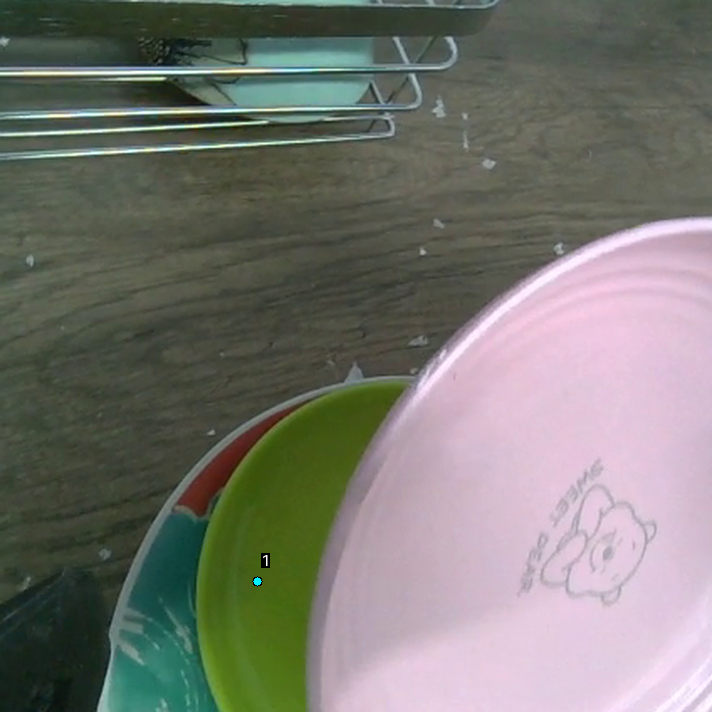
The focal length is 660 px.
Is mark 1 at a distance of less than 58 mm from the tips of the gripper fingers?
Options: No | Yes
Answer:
No
